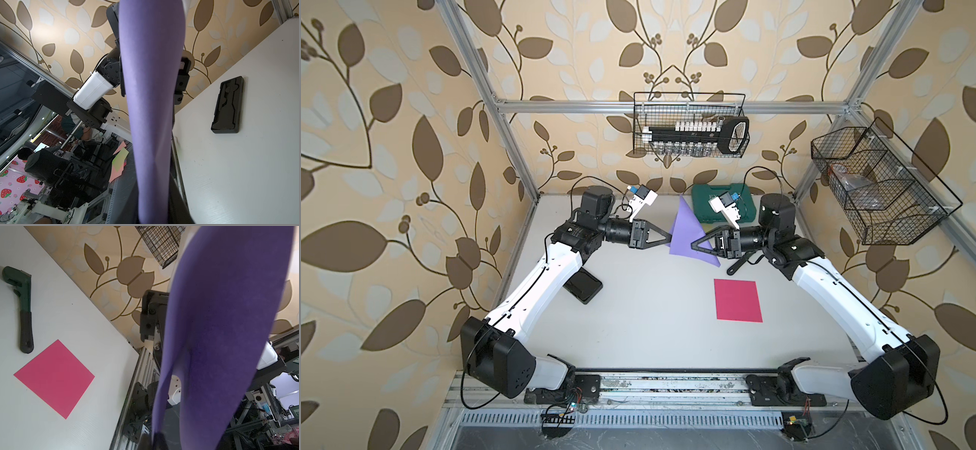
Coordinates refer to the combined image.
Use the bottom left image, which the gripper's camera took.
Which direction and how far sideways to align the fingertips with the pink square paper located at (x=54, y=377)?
left by 24.6 centimeters
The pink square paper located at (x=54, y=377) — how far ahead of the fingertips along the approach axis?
28.4 centimeters
